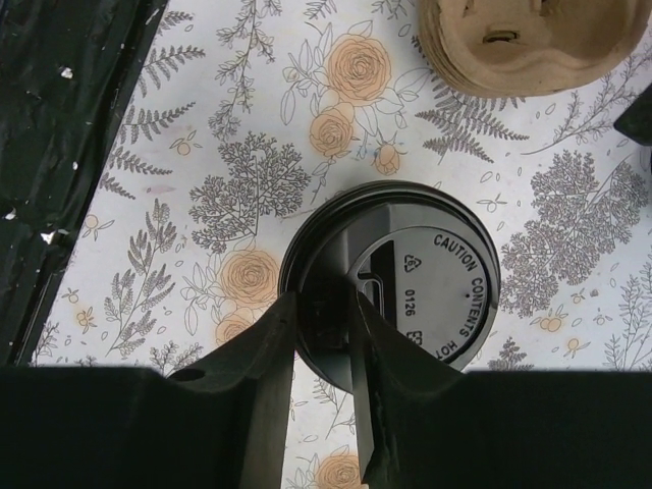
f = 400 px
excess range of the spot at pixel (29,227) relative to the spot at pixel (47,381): 21.1 cm
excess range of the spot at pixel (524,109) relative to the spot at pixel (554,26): 4.1 cm
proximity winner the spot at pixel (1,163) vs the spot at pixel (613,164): the spot at pixel (1,163)
